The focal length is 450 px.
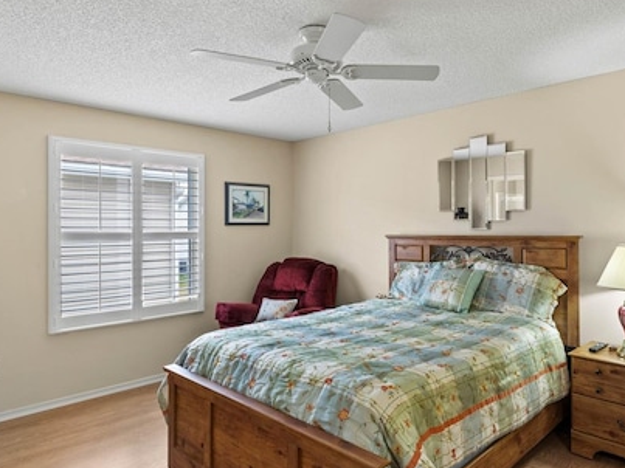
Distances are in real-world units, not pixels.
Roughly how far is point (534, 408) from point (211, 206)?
345 cm

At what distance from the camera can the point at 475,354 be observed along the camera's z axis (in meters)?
2.26

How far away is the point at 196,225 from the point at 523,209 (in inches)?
120

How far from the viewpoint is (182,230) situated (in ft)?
15.0

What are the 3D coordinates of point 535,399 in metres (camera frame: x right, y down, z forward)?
(1.26, 0.93, 2.46)

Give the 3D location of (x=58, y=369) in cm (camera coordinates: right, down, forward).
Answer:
(-203, 109, 385)

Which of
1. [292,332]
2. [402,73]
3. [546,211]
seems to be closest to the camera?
[402,73]

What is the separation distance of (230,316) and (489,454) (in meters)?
2.66

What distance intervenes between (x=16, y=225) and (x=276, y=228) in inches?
97.5

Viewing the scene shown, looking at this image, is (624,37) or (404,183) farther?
(404,183)

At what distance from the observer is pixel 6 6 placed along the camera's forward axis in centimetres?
227

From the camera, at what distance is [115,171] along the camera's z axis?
4.13 metres

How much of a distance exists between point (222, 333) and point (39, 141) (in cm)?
230

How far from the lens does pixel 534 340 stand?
265 centimetres

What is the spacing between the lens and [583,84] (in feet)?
9.96

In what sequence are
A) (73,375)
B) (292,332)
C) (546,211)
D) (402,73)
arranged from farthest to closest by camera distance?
(73,375)
(546,211)
(292,332)
(402,73)

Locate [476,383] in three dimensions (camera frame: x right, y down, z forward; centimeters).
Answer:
(79, 72, 211)

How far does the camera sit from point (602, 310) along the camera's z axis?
2.94m

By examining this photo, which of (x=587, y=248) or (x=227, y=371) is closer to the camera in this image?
(x=227, y=371)

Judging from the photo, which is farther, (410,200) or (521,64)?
(410,200)

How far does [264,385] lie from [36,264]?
2.55 meters

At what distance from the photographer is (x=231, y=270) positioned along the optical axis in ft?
16.1

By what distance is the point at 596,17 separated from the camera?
7.13 feet
